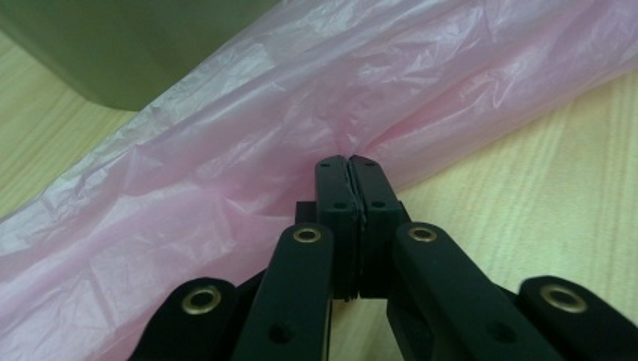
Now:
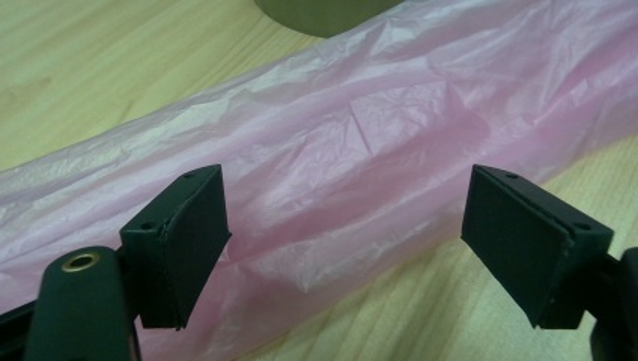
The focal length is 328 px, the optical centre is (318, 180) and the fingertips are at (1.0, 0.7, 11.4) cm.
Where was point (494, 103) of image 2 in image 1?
[280, 204]
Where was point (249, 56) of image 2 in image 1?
[42, 148]
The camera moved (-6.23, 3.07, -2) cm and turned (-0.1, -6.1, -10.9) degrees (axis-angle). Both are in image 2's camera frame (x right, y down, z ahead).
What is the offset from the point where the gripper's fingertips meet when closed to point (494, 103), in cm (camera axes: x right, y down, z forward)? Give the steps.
Same point in image 1: (280, 204)
Lens distortion: small
With the camera's turn undone = (280, 204) rotated by (0.1, 6.1, 10.9) degrees = (311, 199)
Parallax in x = 311 - 494 = -183 px
Pixels from centre = 311 - 318 = -7 px
Depth = (focal length * move right - pixels from centre * move ahead) / parallax = (328 * (-6.23) - (-7) * (-2)) / (-183) = (-2043.44 - 14) / (-183) = -2057.44 / (-183) = 11.2 cm
Right of the camera = (x - centre x) * depth / focal length = (494 - 318) * 11.2 / 328 = 6.0 cm
Down from the camera = (y - centre y) * depth / focal length = (103 - 180) * 11.2 / 328 = -2.6 cm
Offset = (right, down, depth) - fingertips = (6.0, -2.6, 11.2) - (1.0, 0.7, 11.4) = (5.0, -3.3, -0.2) cm
Would the fingertips close on that exact spot? no
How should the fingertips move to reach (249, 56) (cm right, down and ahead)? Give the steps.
Same point in image 1: (42, 148)
Lens distortion: small
With the camera's turn undone = (42, 148) rotated by (0.1, 6.1, 10.9) degrees = (107, 105)
Parallax in x = 107 - 249 = -142 px
Pixels from centre = 107 - 318 = -211 px
Depth = (focal length * move right - pixels from centre * move ahead) / parallax = (328 * (-6.23) - (-211) * (-2)) / (-142) = (-2043.44 - 422) / (-142) = -2465.44 / (-142) = 17.4 cm
Right of the camera = (x - centre x) * depth / focal length = (249 - 318) * 17.4 / 328 = -3.7 cm
Down from the camera = (y - centre y) * depth / focal length = (56 - 180) * 17.4 / 328 = -6.6 cm
Offset = (right, down, depth) - fingertips = (-3.7, -6.6, 17.4) - (1.0, 0.7, 11.4) = (-4.7, -7.3, 6.0) cm
Would the fingertips close on that exact spot? no
